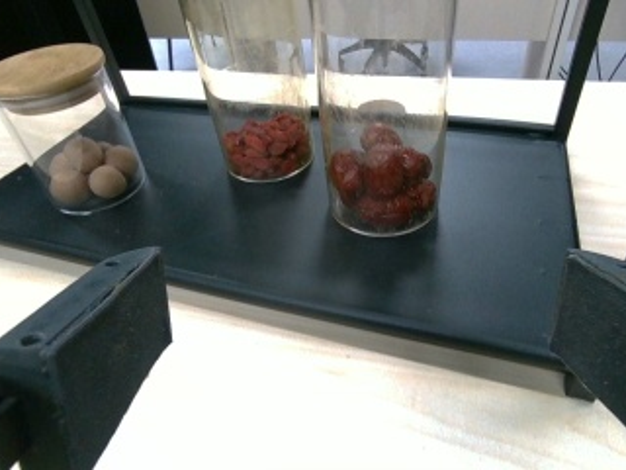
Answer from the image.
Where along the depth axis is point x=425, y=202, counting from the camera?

Looks like 9.1in.

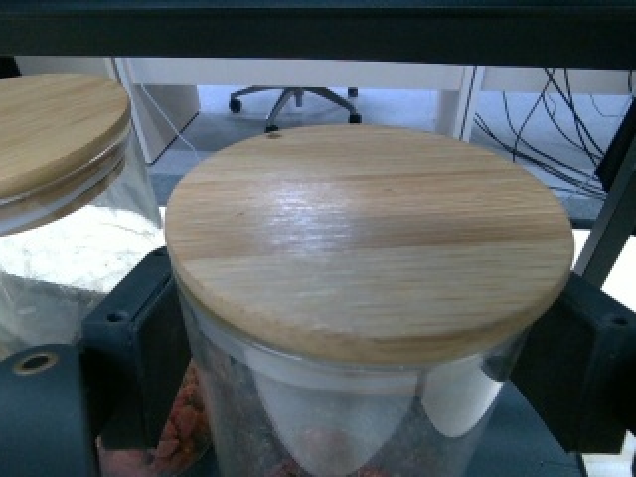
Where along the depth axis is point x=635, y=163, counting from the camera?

Looks like 6.2in.

